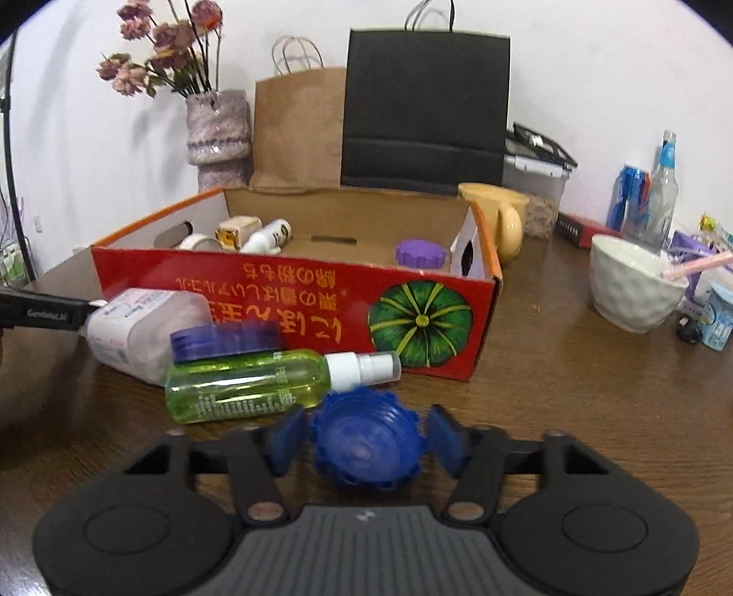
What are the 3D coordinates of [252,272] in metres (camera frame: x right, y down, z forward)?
(-0.070, -0.036, 0.196)

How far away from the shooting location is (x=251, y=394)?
0.541 feet

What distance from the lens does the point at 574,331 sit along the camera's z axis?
262 mm

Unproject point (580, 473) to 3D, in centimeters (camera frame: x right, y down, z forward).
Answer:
(5.4, 3.6, 7.0)

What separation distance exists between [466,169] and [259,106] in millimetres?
421

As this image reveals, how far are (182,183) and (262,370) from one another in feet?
2.585

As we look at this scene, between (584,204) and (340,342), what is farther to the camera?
(584,204)

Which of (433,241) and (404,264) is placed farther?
(433,241)

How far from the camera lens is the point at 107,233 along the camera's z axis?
865 millimetres

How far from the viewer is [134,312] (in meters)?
0.184

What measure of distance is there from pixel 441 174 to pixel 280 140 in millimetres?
309

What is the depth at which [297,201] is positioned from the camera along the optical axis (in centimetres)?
39.9

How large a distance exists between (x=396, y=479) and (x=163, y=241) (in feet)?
1.130

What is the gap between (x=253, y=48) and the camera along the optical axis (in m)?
0.496

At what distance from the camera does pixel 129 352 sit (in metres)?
0.168

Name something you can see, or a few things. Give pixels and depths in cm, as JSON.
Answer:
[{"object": "green spray bottle", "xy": [257, 383], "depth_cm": 16.7}, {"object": "frosted white bottle", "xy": [137, 325], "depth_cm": 17.2}, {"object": "white bowl", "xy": [634, 288], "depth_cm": 23.5}, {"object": "blue ridged cap", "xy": [366, 442], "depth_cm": 12.8}, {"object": "purple-lidded jar", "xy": [225, 342], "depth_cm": 16.7}, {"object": "yellow mug", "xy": [499, 220], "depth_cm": 35.6}]

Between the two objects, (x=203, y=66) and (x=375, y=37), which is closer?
(x=375, y=37)

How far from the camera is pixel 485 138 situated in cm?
42.4
